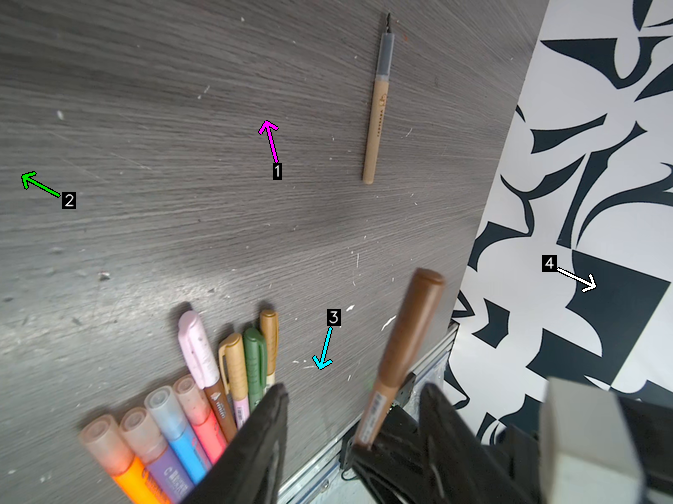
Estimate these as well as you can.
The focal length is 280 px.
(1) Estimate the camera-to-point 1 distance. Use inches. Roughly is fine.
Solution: approx. 7 inches
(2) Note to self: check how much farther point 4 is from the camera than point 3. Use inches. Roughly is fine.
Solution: approx. 7 inches
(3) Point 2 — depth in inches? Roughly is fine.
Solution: approx. 5 inches
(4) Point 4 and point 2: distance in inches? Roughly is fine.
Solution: approx. 28 inches
